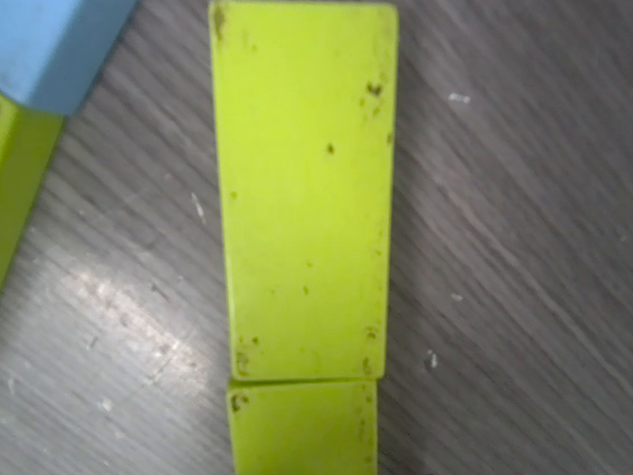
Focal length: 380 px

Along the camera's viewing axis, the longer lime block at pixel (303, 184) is 0.066 m out.
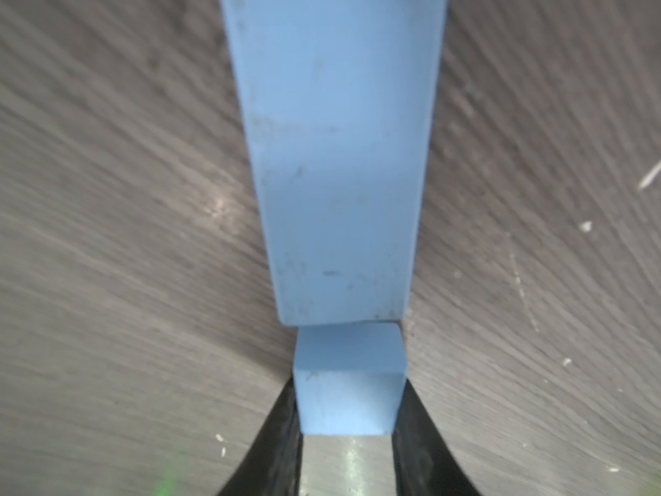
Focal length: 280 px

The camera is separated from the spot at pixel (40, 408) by 0.098 m.
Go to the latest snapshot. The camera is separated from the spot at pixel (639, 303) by 0.084 m.
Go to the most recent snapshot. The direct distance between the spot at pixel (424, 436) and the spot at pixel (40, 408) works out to 0.123 m.
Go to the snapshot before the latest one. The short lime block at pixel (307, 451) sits 0.073 m from the camera.
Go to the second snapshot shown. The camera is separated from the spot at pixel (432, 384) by 0.101 m.
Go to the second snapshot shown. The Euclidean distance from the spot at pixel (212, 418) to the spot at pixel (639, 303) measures 0.149 m.
